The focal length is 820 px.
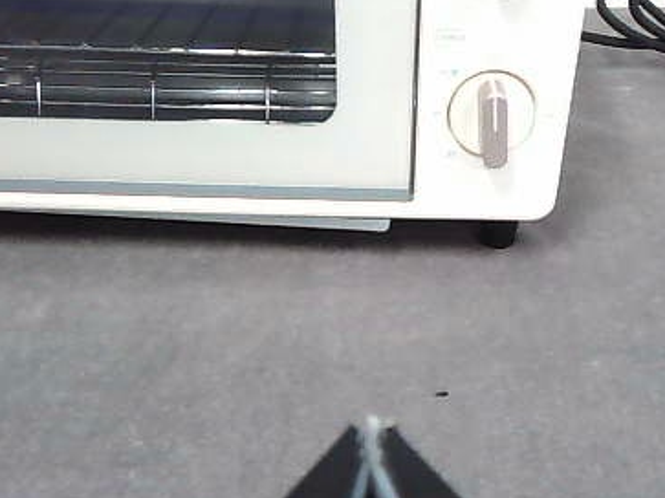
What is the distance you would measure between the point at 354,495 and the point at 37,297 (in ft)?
0.974

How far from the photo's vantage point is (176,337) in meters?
0.343

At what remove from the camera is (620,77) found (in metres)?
0.606

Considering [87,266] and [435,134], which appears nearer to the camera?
[435,134]

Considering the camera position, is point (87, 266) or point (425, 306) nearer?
point (425, 306)

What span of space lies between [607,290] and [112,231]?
23.9 centimetres

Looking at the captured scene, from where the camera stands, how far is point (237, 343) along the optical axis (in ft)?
1.114

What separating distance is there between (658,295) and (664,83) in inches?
11.36

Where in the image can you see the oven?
(145,32)

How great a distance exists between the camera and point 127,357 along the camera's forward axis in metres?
0.332

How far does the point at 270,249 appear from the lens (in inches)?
15.79

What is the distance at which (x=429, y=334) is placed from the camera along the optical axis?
344mm

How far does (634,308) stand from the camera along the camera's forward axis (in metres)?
0.359

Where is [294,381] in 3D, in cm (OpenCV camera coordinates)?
(-1.5, 5.2, 31.9)

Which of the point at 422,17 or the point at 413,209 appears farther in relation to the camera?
the point at 413,209

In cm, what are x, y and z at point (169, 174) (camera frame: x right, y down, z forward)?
(-7.2, -3.3, 37.4)

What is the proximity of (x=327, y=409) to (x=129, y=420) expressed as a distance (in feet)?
0.235

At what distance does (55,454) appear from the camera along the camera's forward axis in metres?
0.288
